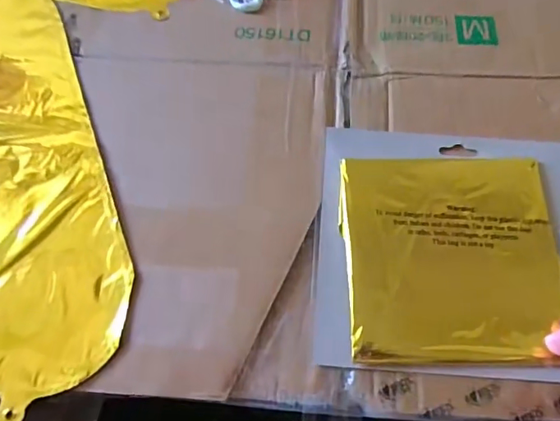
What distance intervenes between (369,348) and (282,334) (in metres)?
0.05

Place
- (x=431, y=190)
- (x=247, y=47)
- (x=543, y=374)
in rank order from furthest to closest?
(x=247, y=47), (x=431, y=190), (x=543, y=374)

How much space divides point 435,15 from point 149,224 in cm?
29.3

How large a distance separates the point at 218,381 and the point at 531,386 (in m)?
0.19

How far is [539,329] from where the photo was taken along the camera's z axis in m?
0.28

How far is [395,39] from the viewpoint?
15.24 inches

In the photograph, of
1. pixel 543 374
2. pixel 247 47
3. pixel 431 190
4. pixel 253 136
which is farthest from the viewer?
pixel 247 47

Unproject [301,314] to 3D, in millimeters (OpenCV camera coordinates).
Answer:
(14, 66, 305)

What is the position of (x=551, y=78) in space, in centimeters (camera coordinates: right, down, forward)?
(21.3, -10.3, 35.6)

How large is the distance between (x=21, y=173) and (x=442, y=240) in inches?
11.83

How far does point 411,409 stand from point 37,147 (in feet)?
1.04

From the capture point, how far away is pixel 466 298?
11.61 inches

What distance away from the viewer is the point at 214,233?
1.085ft

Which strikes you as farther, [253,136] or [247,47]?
[247,47]

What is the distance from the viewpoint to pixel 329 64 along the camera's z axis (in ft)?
1.25

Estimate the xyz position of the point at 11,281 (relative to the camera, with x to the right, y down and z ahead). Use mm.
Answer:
(-172, 45, 323)

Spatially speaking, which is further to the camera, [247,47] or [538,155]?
[247,47]

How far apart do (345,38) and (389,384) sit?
27.1 cm

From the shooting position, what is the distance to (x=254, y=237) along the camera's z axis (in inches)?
12.84

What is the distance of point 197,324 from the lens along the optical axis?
0.31 metres

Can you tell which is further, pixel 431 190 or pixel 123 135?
pixel 123 135

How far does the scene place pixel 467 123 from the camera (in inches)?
13.71

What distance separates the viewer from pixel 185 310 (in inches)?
12.27
